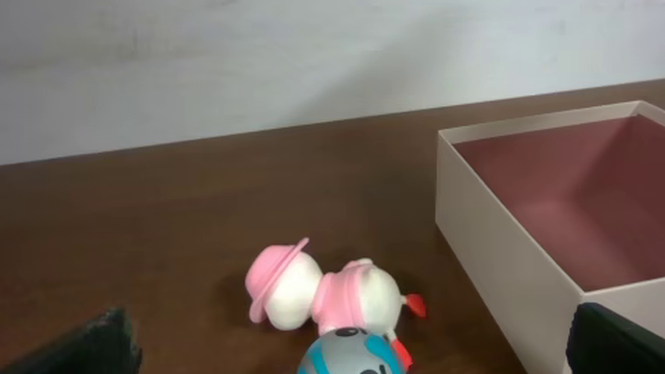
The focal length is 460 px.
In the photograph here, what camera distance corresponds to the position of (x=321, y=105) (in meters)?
0.626

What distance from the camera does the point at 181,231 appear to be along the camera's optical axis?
442 millimetres

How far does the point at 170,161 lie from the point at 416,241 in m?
0.337

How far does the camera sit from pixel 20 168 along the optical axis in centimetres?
59.6

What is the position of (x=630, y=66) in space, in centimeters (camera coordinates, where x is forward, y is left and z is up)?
(65.6, -45.4, 18.3)

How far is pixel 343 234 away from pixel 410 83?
0.301 meters

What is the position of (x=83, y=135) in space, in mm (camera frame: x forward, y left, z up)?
(604, 323, 68)

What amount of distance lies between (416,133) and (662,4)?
0.417 metres

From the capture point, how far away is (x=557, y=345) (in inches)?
9.24

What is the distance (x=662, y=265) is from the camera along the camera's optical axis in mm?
334

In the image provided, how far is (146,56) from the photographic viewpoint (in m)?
0.564

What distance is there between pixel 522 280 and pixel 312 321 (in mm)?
147

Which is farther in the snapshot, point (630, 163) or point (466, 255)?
point (630, 163)

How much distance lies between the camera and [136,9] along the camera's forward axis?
53.6cm

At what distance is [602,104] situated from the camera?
0.610m

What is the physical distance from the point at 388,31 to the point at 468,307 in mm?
392

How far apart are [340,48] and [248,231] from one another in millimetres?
287

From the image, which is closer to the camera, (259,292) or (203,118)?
(259,292)

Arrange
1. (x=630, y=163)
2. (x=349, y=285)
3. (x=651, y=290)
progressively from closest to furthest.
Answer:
(x=651, y=290), (x=349, y=285), (x=630, y=163)

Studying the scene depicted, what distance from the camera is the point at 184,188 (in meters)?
0.515

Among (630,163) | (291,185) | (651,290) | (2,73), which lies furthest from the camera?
(2,73)

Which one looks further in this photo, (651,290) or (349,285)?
(349,285)

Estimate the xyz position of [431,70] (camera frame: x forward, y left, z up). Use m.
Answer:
(0.620, -0.138, 0.162)
